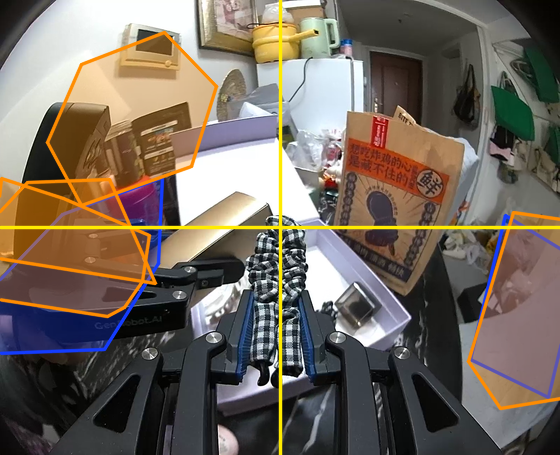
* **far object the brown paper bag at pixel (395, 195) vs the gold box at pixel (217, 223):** the brown paper bag
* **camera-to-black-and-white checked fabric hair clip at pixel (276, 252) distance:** 13cm
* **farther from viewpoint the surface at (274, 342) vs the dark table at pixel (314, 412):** the dark table at pixel (314, 412)
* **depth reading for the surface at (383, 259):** 28cm
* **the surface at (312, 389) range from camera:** 19cm
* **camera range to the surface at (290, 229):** 13cm
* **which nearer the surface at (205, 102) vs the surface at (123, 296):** the surface at (123, 296)
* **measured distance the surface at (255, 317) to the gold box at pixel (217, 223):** 7cm
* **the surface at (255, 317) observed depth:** 10cm
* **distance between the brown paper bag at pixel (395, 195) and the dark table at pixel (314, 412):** 27cm
